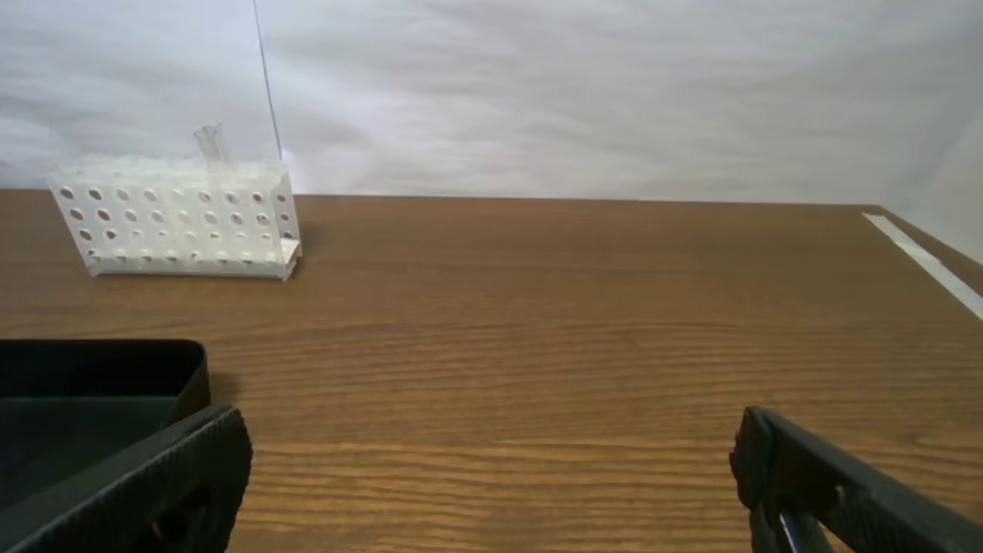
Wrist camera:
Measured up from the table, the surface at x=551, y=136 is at 0.079 metres.
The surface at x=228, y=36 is 0.178 metres above the table.
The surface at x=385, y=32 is 0.186 metres above the table.
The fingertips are 0.172 metres off the table.
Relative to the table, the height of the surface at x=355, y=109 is 0.105 metres.
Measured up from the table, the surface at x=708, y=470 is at 0.000 metres.
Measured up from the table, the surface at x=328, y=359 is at 0.000 metres.
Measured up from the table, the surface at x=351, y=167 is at 0.036 metres.
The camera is 0.251 metres above the table.
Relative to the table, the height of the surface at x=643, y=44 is 0.185 metres.
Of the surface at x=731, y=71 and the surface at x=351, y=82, the surface at x=731, y=71 is higher.
